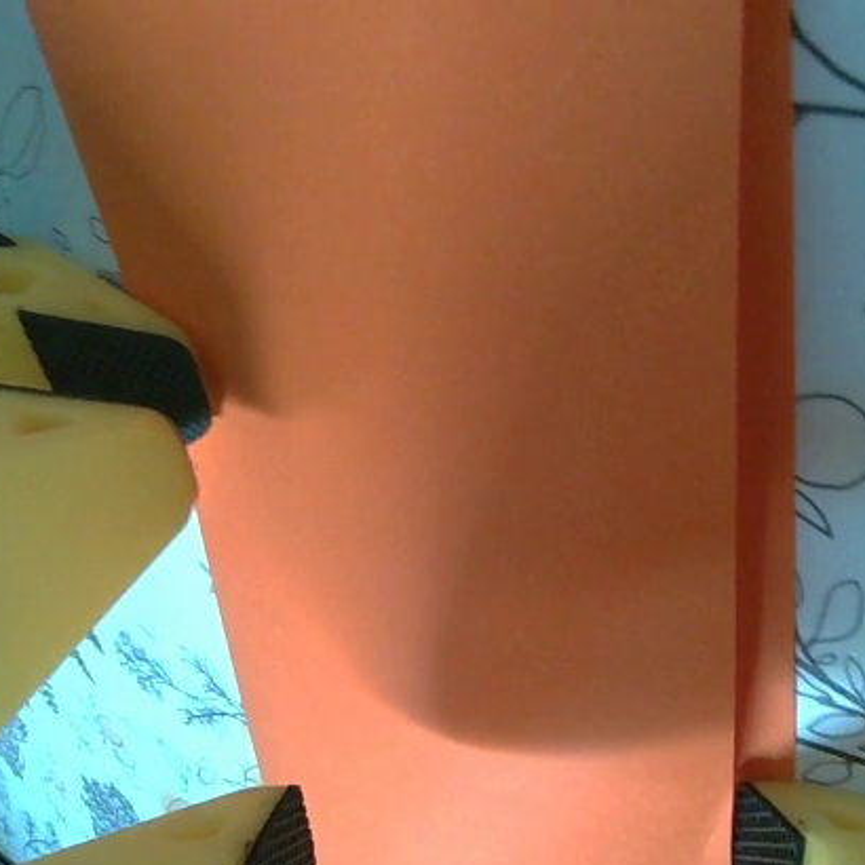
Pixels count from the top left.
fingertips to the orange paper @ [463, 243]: 6.3 cm.
